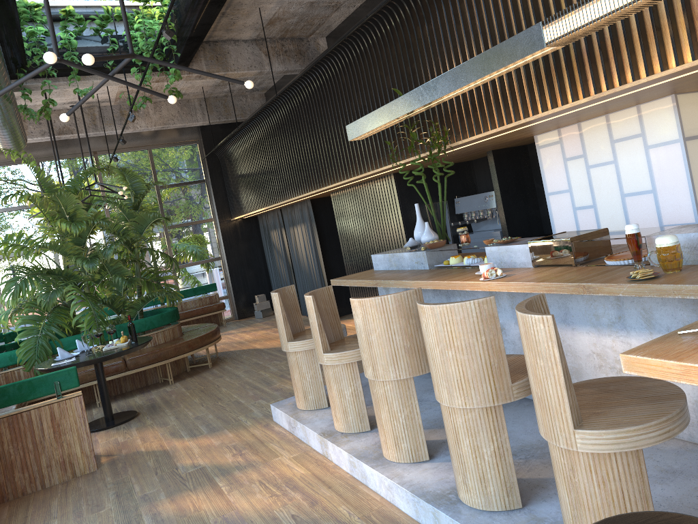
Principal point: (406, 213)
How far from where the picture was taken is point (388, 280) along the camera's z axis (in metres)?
4.74

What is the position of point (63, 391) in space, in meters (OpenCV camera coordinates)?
(-3.87, 2.01, 6.83)

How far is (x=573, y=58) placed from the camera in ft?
13.5

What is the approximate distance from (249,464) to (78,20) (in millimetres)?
6027

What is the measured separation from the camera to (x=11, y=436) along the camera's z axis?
4.59 meters

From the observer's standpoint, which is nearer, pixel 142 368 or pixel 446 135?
pixel 446 135

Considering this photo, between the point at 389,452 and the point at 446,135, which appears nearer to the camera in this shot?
the point at 389,452

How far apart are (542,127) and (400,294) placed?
96.6 inches

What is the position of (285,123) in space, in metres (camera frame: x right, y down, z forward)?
(-1.78, -1.33, 8.89)

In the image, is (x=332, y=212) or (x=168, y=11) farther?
(x=332, y=212)

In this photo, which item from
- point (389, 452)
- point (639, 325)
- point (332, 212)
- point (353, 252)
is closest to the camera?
point (639, 325)

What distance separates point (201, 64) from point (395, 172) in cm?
339

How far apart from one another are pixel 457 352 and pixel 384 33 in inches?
161

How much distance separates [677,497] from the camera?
2.57 meters

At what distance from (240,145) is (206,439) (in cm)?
682

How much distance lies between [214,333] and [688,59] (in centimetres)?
680

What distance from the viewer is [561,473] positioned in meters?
2.23

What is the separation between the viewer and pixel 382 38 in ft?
20.0

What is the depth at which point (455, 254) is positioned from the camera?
4.56 m

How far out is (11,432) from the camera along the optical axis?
15.1 ft

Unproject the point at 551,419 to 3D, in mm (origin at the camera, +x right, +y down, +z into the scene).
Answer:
(519, 734, 2161)

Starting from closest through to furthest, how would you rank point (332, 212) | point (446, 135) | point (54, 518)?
point (54, 518)
point (446, 135)
point (332, 212)

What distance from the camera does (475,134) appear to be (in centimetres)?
517
